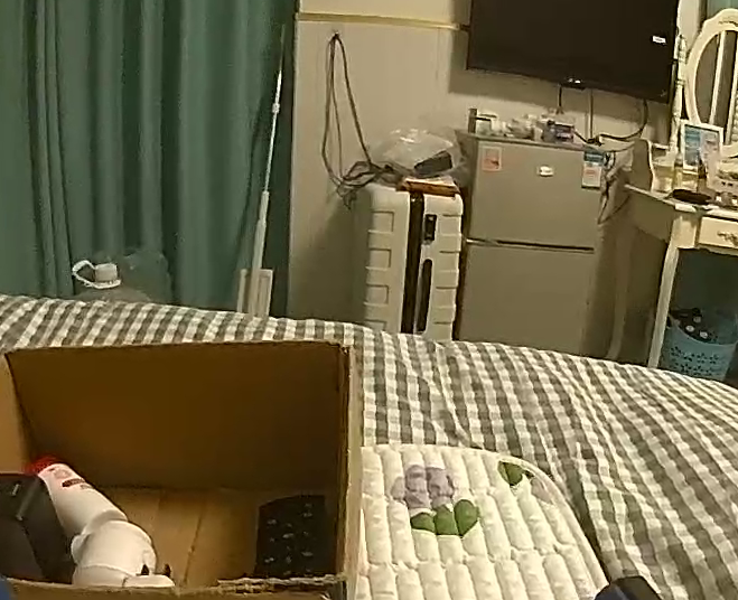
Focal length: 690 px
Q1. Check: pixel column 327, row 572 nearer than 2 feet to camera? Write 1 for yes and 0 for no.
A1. 1

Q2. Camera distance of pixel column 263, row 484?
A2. Close to 1.4 feet.

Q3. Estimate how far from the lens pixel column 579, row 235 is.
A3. About 6.6 feet.

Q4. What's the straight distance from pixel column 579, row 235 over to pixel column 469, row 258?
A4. About 1.2 feet.

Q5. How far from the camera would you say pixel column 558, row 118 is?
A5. I'd estimate 7.4 feet.

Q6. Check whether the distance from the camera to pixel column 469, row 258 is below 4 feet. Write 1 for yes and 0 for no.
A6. 0

